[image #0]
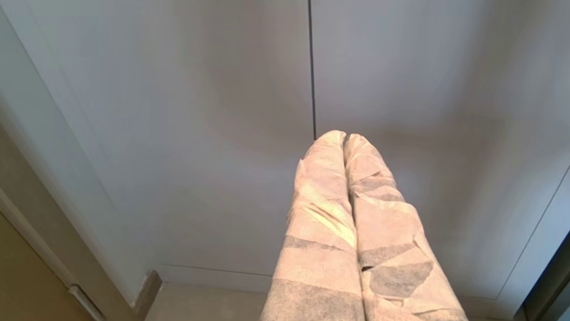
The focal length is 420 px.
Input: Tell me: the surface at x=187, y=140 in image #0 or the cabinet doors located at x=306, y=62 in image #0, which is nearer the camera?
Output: the cabinet doors located at x=306, y=62 in image #0
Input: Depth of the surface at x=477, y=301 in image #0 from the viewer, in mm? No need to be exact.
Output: about 1103 mm
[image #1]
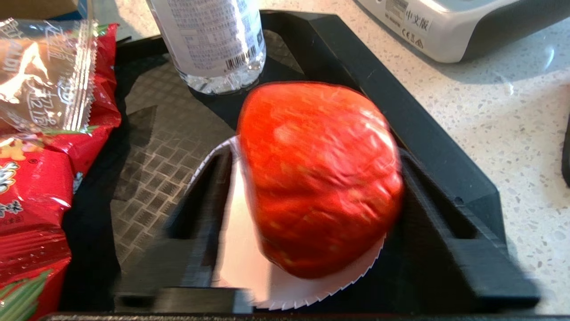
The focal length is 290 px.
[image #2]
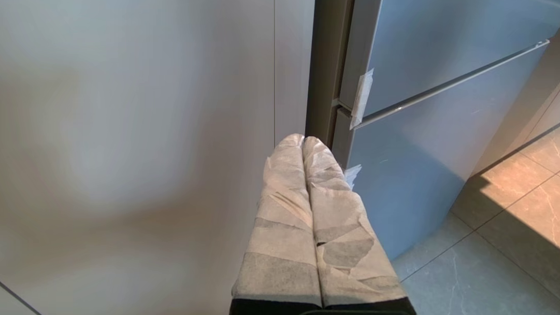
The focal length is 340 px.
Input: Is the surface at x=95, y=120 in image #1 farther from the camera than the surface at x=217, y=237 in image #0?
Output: no
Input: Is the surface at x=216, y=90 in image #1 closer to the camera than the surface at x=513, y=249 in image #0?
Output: yes
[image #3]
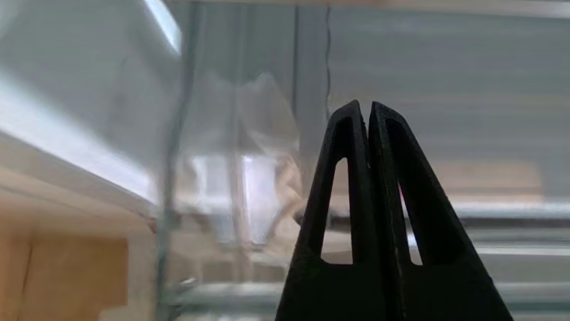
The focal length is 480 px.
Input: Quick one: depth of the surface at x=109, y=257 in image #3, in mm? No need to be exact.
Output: about 1092 mm
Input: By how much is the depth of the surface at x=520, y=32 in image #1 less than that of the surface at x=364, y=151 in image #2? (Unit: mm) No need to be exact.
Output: 402 mm
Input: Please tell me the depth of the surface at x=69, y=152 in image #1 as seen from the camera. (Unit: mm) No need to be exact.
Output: about 172 mm
